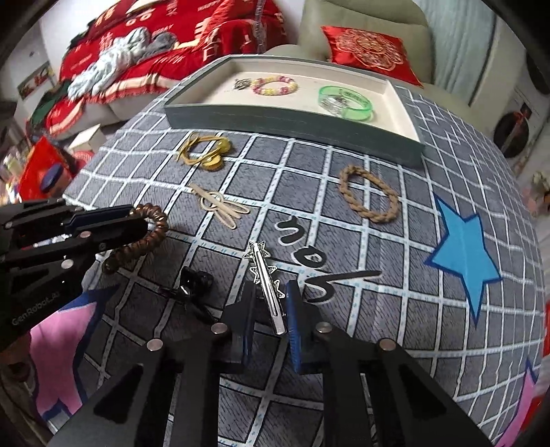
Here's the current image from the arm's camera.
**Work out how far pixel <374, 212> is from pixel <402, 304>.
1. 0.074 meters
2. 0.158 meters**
1

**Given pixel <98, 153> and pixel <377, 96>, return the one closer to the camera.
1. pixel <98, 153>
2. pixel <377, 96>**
1

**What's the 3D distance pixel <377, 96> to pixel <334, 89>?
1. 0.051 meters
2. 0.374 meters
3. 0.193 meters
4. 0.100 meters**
4

